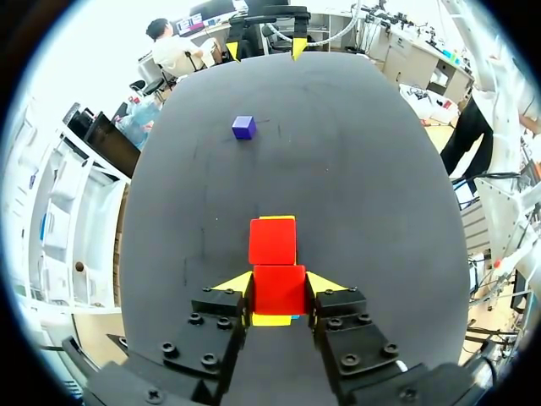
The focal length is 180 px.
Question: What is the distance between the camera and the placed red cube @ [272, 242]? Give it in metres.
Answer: approximately 0.106m

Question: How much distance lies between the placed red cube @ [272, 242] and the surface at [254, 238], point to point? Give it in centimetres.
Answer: approximately 1.2cm

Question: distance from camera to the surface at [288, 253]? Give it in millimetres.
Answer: approximately 102mm

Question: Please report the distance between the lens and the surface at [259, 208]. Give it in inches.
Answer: approximately 9.9in

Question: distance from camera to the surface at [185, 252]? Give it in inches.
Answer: approximately 9.4in

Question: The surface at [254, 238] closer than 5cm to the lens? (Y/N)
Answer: N

